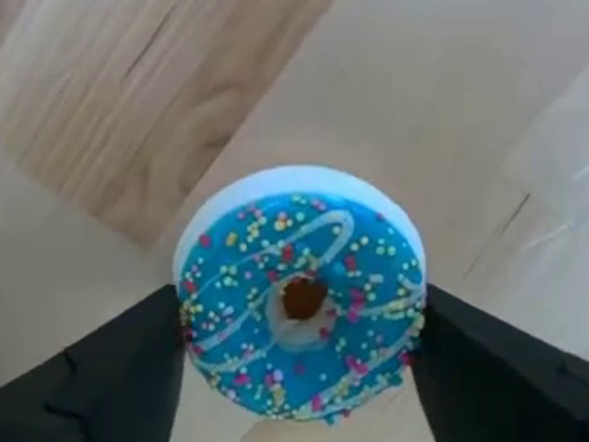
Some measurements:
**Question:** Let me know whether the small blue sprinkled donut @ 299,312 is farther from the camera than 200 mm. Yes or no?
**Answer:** No.

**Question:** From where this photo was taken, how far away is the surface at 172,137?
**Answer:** About 103 mm.

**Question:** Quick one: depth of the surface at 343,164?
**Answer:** About 107 mm.

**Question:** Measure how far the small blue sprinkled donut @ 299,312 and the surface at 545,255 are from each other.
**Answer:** About 56 mm.

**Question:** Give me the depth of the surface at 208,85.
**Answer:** About 100 mm.

